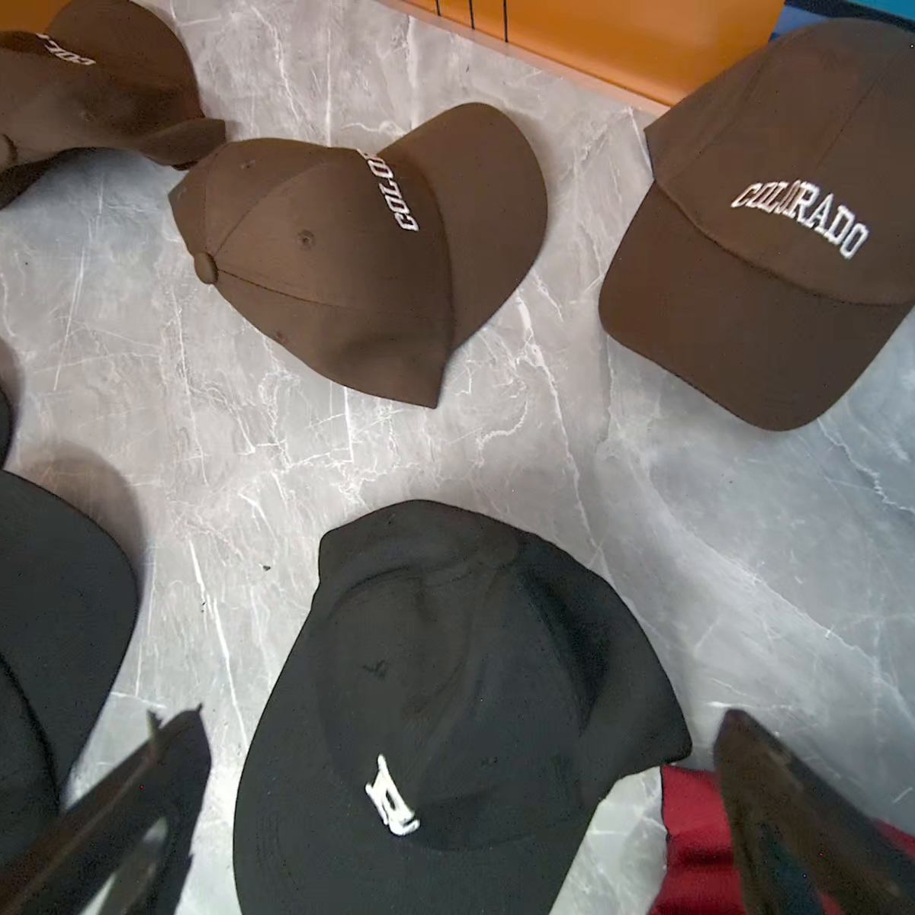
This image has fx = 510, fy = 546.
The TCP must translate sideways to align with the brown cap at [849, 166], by 0.19 meters to the right.
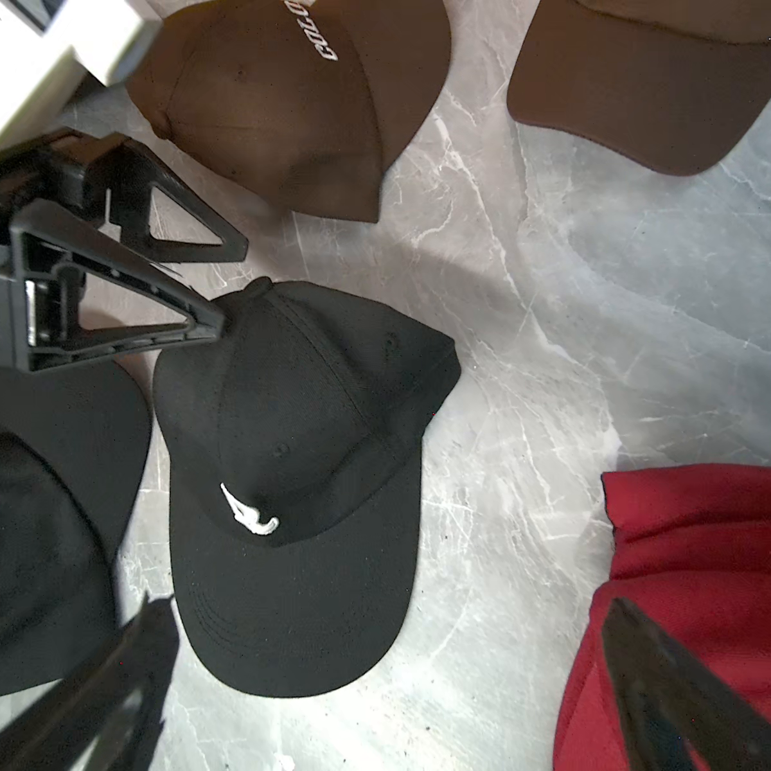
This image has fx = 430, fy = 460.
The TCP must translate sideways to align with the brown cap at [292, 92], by 0.06 meters to the left.
